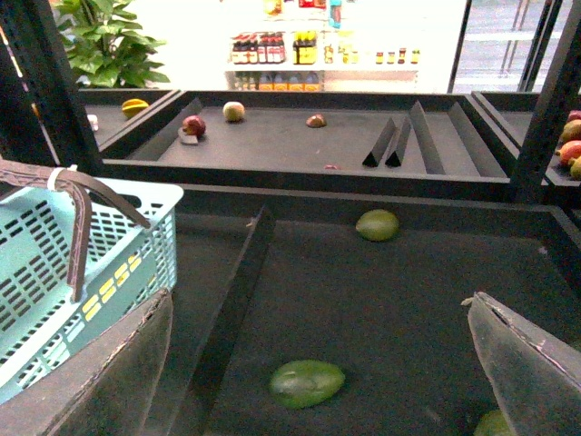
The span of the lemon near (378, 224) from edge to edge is 9.1 centimetres.
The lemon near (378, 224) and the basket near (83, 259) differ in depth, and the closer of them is the basket.
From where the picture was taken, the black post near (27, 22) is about 75.4 centimetres away.
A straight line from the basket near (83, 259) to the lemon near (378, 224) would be 56.5 centimetres long.
